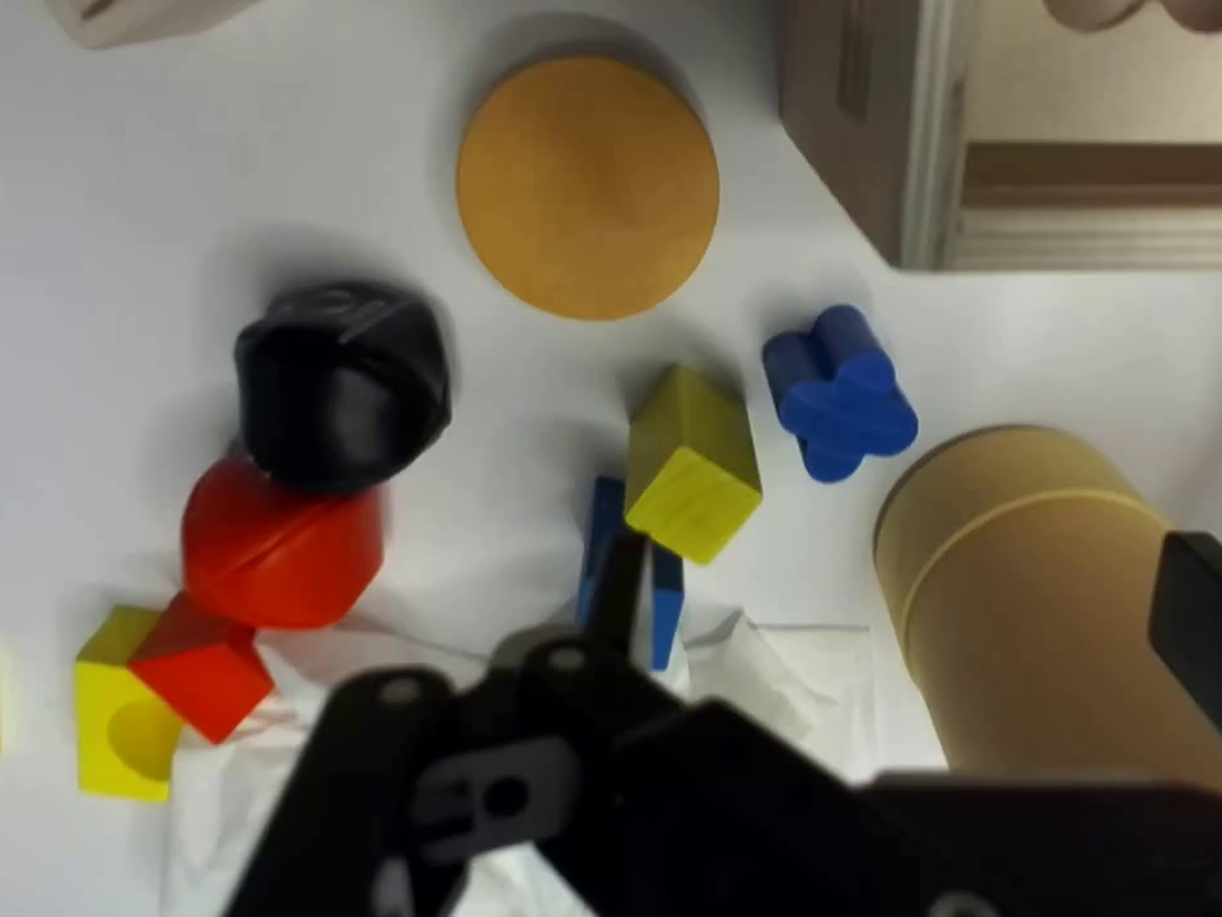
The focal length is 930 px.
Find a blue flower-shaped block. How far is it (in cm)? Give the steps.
Position in the image: (842, 401)
Opposite edges: (779, 422), (892, 366)
Span in pixels = sqrt((892 - 779)^2 + (422 - 366)^2) = 126 px
Real span: about 3.6 cm
Depth = focal length * real span / span in pixels = 930 * 3.6 / 126 = 26.6 cm
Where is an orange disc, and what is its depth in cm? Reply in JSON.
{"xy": [588, 187], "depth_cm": 25.0}
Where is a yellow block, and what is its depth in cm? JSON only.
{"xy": [695, 465], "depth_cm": 24.8}
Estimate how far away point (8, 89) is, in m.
0.245
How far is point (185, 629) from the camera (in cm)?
29.7
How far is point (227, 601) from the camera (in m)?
0.262
